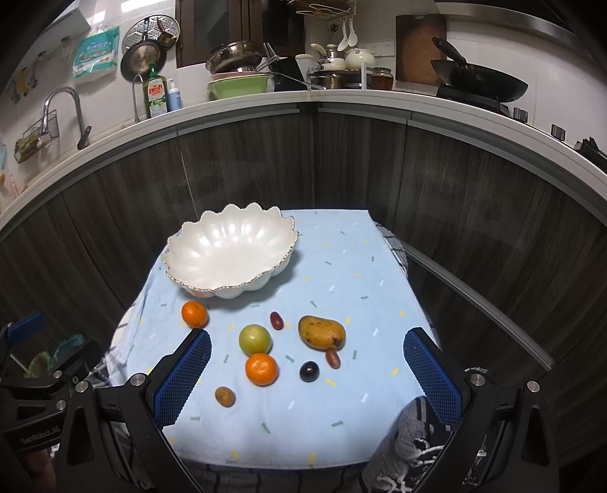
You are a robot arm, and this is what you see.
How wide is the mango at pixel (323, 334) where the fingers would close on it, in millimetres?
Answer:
46 mm.
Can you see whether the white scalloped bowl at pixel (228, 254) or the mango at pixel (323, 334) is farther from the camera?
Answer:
The white scalloped bowl.
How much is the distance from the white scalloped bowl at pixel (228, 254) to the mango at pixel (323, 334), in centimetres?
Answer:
30.1 cm.
